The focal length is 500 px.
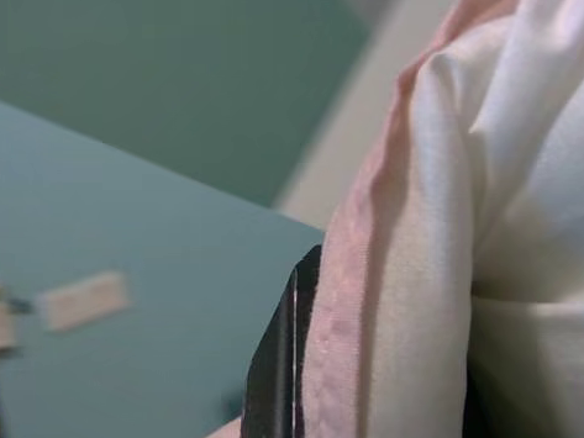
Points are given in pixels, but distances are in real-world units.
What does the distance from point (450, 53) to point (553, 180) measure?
2.2cm

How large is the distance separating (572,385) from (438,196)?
0.030 metres

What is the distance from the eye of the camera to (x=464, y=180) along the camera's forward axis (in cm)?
6.4

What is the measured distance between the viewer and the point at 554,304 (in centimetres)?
6.5

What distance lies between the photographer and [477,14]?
0.249 feet

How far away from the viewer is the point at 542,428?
0.224 feet

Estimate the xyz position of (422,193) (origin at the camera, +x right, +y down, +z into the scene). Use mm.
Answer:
(17, -3, 64)

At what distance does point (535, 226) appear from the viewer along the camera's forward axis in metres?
0.068

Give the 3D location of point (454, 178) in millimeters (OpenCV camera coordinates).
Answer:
(21, -5, 63)

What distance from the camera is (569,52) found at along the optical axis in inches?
2.54

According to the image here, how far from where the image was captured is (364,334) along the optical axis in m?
0.062

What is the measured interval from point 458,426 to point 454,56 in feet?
0.159

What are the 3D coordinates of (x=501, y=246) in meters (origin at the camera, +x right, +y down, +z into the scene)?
(0.029, 0.004, 0.070)

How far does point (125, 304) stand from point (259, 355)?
826 millimetres

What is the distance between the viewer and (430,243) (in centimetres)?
6.2

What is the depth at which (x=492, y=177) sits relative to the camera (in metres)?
0.068
